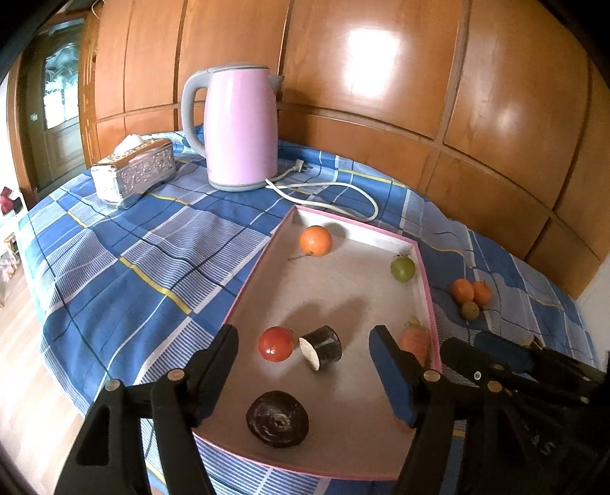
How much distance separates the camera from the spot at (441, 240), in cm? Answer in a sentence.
The range from the camera to the spot at (441, 240) is 38.3 cm.
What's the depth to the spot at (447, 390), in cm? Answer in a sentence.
Looking through the camera, the spot at (447, 390) is about 6.1 cm away.
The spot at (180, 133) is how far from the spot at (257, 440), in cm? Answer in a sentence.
A straight line from the spot at (257, 440) to the spot at (180, 133) would be 79.1 cm long.
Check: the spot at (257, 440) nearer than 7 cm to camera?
No.
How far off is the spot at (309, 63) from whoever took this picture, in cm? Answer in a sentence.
The range from the camera to the spot at (309, 63) is 38.8 cm.
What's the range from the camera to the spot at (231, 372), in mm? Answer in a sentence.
Relative to the camera, the spot at (231, 372) sits at a depth of 173 mm.
